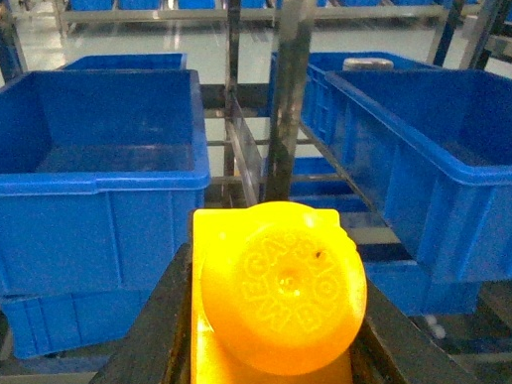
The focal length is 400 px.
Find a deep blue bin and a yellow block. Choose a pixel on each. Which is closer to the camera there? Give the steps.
Deep blue bin: pixel (69, 186), depth ≈ 40.7 cm
Yellow block: pixel (280, 284), depth ≈ 6.7 cm
Depths: 6.7 < 40.7
Answer: yellow block
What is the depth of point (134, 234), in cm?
45.6
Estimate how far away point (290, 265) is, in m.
0.07
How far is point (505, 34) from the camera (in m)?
1.18
